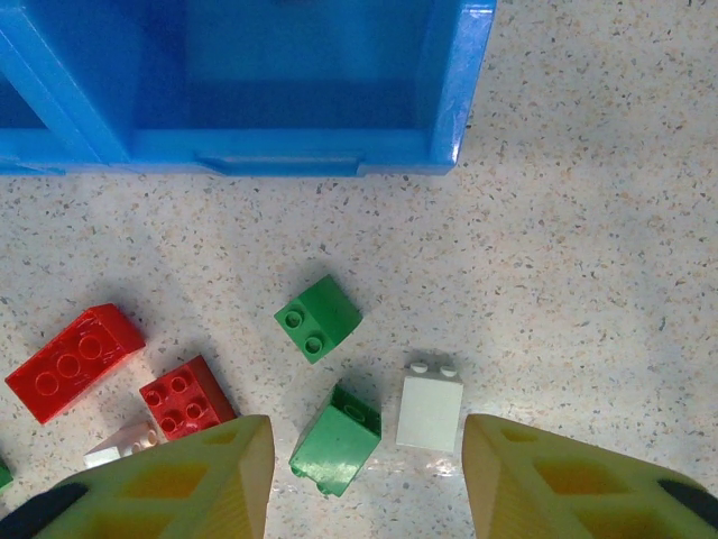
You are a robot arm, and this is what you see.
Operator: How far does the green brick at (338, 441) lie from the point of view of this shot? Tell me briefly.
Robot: The z-distance from the camera to the green brick at (338, 441) is 21.8 centimeters.
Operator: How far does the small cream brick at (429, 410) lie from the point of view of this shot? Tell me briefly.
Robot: The z-distance from the camera to the small cream brick at (429, 410) is 23.2 centimeters.
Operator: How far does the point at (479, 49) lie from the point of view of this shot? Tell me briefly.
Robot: The z-distance from the camera to the point at (479, 49) is 13.8 centimeters.
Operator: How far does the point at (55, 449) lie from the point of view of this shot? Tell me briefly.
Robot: The z-distance from the camera to the point at (55, 449) is 25.8 centimeters.
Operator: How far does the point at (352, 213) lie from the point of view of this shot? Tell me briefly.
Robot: The z-distance from the camera to the point at (352, 213) is 24.2 centimeters.
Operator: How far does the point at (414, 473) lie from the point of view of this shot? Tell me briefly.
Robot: The z-distance from the camera to the point at (414, 473) is 25.1 centimeters.
